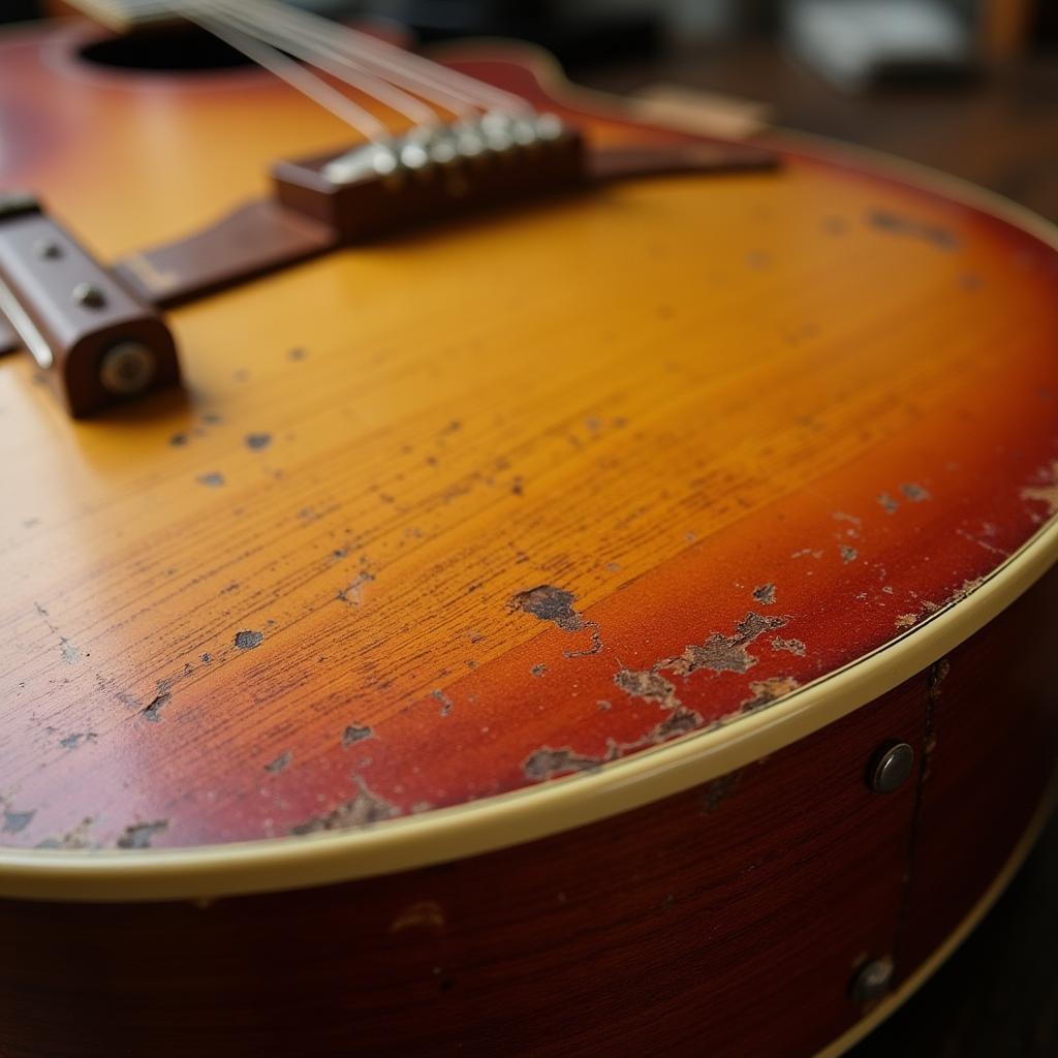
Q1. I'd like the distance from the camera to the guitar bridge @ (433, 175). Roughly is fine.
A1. 21 in

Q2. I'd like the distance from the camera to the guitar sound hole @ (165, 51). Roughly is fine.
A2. 29 in

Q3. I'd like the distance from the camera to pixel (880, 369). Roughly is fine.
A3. 18 in

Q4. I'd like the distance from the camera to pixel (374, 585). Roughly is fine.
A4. 15 in

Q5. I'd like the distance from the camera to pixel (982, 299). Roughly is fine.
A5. 19 in

